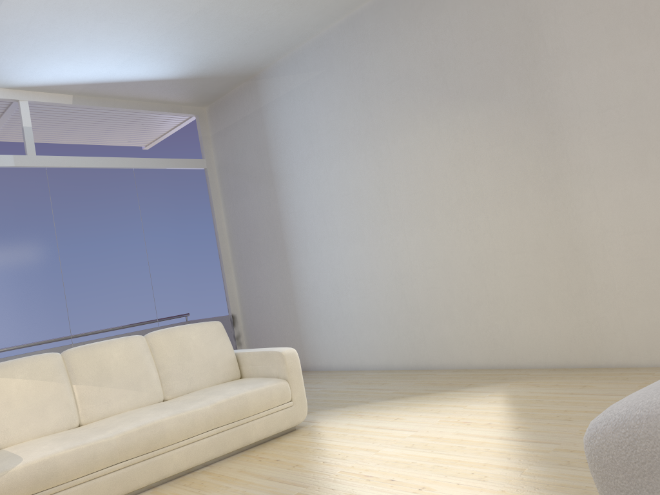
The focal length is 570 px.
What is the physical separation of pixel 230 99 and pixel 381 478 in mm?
5630

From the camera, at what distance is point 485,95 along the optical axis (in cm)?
474

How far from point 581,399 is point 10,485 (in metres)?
3.20

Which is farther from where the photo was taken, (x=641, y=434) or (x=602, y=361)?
(x=602, y=361)

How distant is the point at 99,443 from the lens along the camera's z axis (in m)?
3.10

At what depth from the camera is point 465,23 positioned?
4.81 metres

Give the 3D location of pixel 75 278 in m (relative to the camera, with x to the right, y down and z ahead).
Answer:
(-2.77, 0.34, 6.23)

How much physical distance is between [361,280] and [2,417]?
11.5 ft

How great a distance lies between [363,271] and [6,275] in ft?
11.9

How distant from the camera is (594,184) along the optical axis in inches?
164

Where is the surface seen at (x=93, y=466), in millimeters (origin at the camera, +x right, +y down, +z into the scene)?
(-1262, 1169, 3046)

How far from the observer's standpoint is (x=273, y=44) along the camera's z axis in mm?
6109

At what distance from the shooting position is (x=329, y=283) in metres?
6.28

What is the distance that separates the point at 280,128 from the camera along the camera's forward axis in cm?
664

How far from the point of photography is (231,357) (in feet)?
14.4

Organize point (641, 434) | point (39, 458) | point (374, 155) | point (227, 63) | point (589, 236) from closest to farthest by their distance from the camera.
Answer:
point (641, 434), point (39, 458), point (589, 236), point (374, 155), point (227, 63)

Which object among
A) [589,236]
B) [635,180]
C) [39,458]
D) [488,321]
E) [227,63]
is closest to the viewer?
[39,458]

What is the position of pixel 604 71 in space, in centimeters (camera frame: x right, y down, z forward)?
(195, -125, 406)

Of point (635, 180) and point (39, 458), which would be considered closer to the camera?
point (39, 458)

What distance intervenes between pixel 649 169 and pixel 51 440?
4.13m

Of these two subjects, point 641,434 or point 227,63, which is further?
point 227,63

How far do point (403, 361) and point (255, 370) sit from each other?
185 centimetres

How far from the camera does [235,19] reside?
17.8 feet
